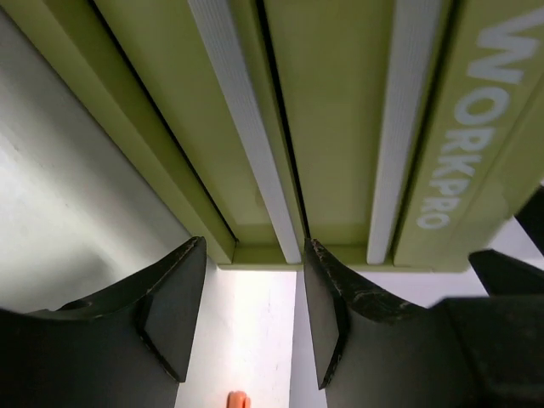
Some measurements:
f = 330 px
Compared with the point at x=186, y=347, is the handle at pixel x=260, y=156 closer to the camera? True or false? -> False
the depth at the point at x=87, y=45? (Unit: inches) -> 4.9 in
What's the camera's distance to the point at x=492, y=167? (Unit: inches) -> 6.0 in
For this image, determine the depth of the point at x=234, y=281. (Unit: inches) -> 13.4 in
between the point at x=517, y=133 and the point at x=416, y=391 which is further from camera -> The point at x=517, y=133
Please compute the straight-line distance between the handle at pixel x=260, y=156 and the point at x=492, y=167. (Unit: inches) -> 4.3 in
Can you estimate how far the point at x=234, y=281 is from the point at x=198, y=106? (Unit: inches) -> 8.7 in
